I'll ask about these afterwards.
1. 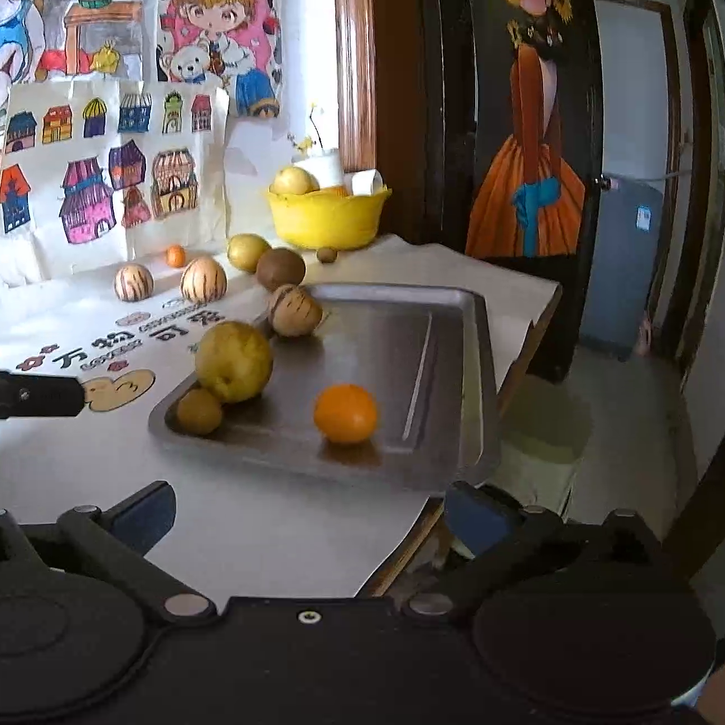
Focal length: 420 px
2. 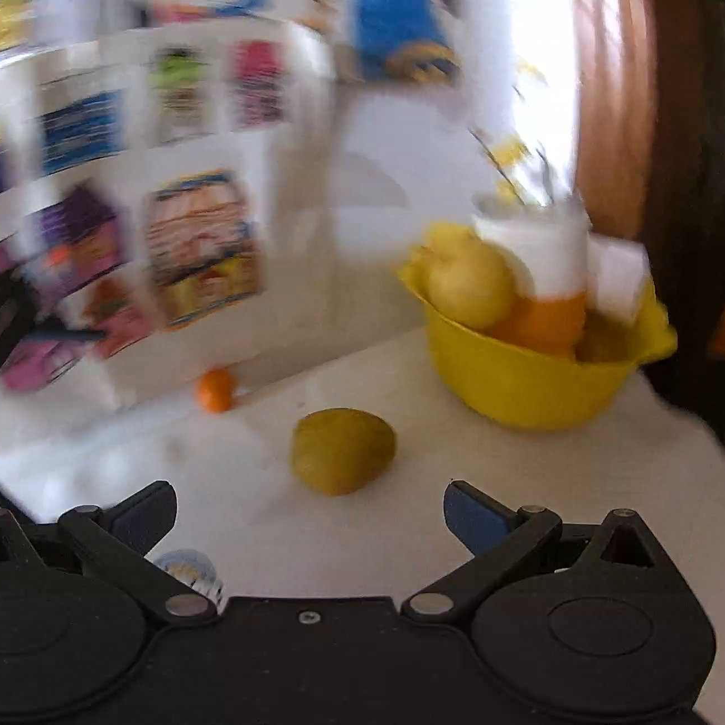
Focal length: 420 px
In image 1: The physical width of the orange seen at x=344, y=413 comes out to 1.4 inches.
